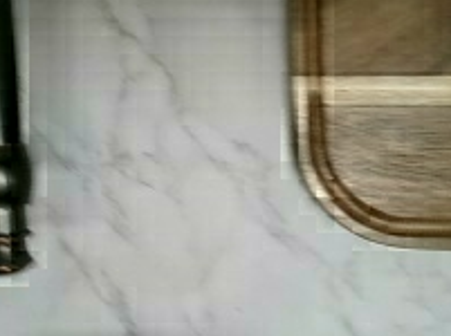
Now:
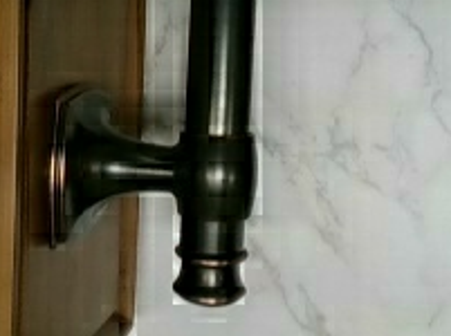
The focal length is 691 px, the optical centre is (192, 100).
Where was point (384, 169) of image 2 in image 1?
[151, 170]
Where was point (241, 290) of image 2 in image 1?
[32, 261]
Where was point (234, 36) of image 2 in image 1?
[0, 72]
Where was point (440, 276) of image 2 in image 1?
[202, 247]
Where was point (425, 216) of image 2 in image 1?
[185, 202]
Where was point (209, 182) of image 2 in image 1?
out of view
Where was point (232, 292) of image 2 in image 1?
[24, 263]
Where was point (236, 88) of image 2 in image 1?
[7, 110]
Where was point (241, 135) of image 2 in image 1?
[14, 143]
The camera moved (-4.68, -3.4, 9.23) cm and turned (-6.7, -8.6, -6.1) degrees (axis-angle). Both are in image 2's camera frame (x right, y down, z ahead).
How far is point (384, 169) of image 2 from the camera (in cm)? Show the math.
Same point in image 1: (151, 170)
Lens distortion: small
Without the rotation = (151, 170) rotated by (6.7, 8.6, 6.1) degrees = (252, 90)
Shift in x = 252 - 384 = -132 px
Pixels from centre = 252 - 192 = 60 px
Depth = (focal length * move right - pixels from centre * move ahead) / shift = (691 * (-4.68) - 60 * 9.23) / (-132) = (-3233.88 - 553.8) / (-132) = -3787.68 / (-132) = 28.7 cm
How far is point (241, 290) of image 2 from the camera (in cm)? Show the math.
Same point in image 1: (32, 261)
Lens distortion: small
Without the rotation = (32, 261) rotated by (6.7, 8.6, 6.1) degrees = (129, 163)
Shift in y = 163 - 290 = -127 px
Pixels from centre = 163 - 100 = 63 px
Depth = (focal length * move down - pixels from centre * move ahead) / shift = (691 * (-3.4) - 63 * 9.23) / (-127) = (-2349.4 - 581.49) / (-127) = -2930.89 / (-127) = 23.1 cm
